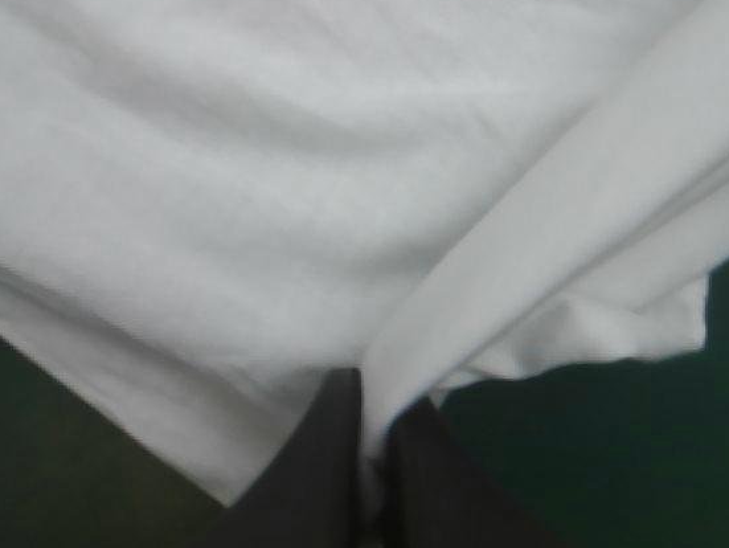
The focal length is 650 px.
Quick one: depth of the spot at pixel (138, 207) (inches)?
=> 4.7 in
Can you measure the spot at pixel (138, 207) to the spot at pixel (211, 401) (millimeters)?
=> 39 mm
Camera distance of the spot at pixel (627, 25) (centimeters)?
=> 12.7 cm
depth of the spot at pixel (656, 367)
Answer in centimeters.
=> 14.4 cm
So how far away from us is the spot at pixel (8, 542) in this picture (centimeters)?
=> 13.5 cm
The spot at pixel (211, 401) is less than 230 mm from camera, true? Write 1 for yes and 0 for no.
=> 1
